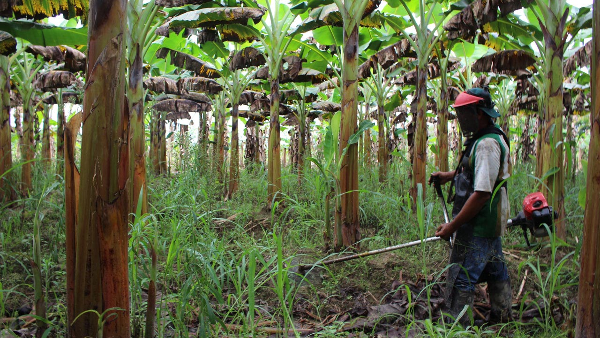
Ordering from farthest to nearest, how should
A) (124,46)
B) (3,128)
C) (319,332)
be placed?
(3,128), (319,332), (124,46)

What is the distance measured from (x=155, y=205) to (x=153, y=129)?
9.46 m

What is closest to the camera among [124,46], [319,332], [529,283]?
[124,46]

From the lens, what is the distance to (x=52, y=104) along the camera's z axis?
13602mm

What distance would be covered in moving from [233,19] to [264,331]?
3.99 metres

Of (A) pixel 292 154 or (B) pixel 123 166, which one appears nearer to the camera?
(B) pixel 123 166

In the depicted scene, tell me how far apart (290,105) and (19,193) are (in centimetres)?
967

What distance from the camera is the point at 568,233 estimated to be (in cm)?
483

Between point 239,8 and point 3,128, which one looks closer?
point 239,8

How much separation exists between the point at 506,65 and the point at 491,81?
543 cm

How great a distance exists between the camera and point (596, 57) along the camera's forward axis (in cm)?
164

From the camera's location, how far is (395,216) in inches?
191

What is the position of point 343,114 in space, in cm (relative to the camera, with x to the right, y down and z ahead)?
(45, -56, 413)

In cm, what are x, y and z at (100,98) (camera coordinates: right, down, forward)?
(-89, -31, 176)

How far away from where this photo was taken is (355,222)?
4188 millimetres

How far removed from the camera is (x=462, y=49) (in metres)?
8.88

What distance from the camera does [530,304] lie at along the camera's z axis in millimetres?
2900

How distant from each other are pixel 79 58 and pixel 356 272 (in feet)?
18.6

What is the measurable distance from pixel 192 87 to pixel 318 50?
3.41m

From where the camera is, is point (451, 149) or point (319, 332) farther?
point (451, 149)

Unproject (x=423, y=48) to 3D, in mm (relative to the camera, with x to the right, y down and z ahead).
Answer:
(1714, -1681, 5527)

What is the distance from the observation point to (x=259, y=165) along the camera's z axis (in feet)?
33.7

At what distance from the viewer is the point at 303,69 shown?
8180mm
